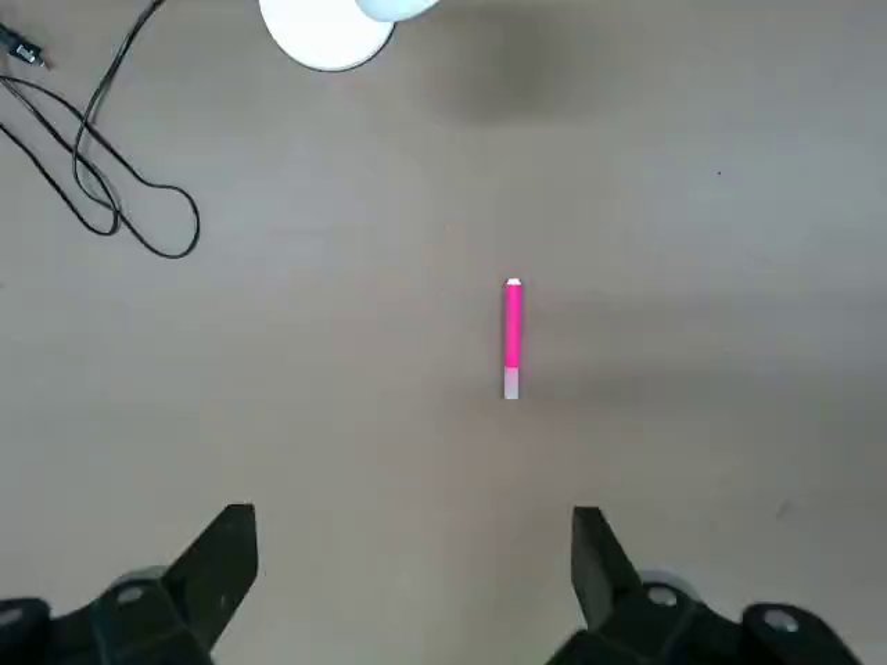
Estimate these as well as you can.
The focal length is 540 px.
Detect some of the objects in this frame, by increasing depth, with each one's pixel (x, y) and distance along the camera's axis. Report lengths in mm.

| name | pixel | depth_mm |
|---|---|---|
| white round object | [322, 35] | 540 |
| black cable | [89, 179] | 571 |
| pink marker | [513, 288] | 578 |

